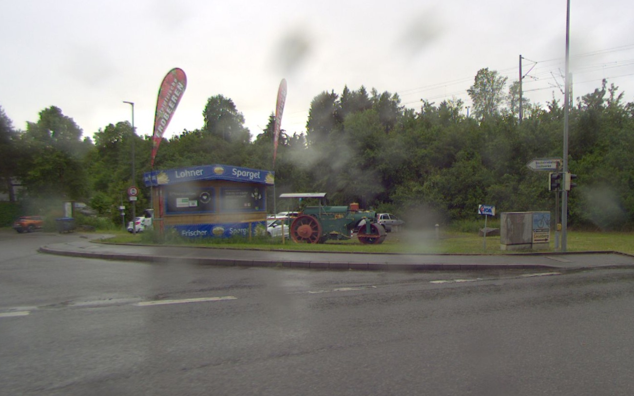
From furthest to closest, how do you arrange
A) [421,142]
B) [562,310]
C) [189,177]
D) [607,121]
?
[421,142], [607,121], [189,177], [562,310]

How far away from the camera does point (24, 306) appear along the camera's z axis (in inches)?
311

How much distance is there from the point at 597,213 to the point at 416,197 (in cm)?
1298

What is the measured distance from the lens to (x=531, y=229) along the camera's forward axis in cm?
1698

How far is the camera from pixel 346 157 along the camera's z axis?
4484cm

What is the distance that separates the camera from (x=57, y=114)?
60.0m

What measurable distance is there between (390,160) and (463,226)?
38.9 feet

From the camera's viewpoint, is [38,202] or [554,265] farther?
[38,202]

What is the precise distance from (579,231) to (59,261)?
2689 cm

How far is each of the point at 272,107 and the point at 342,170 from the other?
24120 mm

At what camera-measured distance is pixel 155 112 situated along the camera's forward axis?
17.7 meters

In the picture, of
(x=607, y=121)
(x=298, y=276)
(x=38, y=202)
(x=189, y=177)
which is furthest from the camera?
(x=38, y=202)

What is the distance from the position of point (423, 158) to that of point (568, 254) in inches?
1121

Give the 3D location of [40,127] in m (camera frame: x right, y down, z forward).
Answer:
(-31.46, -7.73, 58.92)

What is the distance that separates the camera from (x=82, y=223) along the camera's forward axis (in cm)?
4580

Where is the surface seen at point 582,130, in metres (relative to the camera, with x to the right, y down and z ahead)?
(20.28, -5.00, 34.90)

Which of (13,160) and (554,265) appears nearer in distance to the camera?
(554,265)

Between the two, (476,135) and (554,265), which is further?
(476,135)

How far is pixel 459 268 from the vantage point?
489 inches

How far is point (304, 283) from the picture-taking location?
9.80m

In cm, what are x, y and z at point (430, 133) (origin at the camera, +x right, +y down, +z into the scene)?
(1006, -549, 4186)

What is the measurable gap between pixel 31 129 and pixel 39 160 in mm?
4240

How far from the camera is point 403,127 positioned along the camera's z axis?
187 ft
